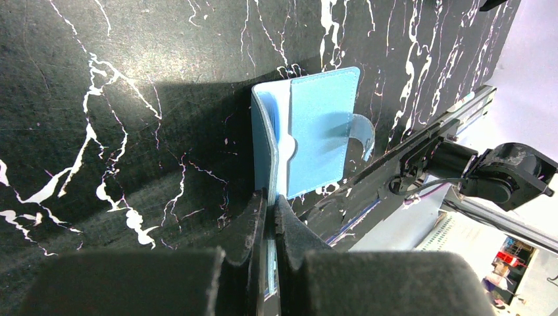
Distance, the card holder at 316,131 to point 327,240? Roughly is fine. 0.19 meters
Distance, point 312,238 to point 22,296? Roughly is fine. 0.15 meters
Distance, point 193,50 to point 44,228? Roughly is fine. 0.11 meters
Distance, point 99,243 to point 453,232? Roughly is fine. 0.92 meters
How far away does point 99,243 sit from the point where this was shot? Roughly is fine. 0.15 meters.
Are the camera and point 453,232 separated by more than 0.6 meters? Yes.
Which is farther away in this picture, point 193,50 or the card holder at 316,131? The card holder at 316,131 is more distant.
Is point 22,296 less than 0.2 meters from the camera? Yes.
